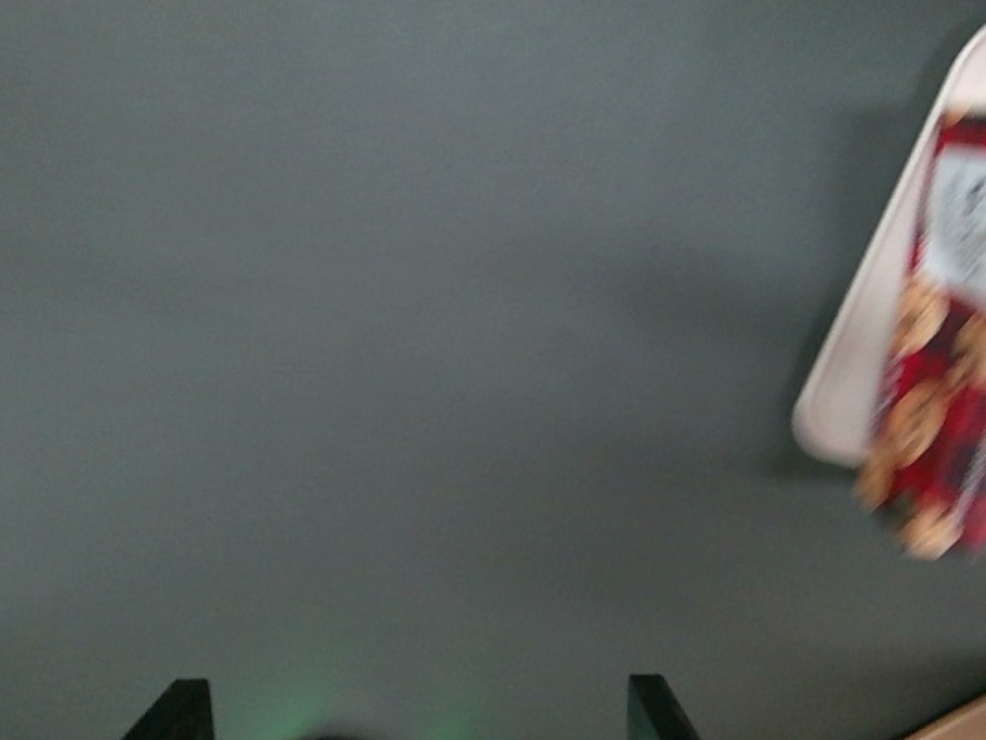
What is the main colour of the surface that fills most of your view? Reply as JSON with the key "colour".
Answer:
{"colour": "grey"}
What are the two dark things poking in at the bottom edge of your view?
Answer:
Your gripper's fingers
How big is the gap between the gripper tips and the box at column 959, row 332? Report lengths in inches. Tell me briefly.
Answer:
14.3 inches.
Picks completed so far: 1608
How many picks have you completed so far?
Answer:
1608 picks
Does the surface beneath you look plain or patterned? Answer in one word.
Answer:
Plain
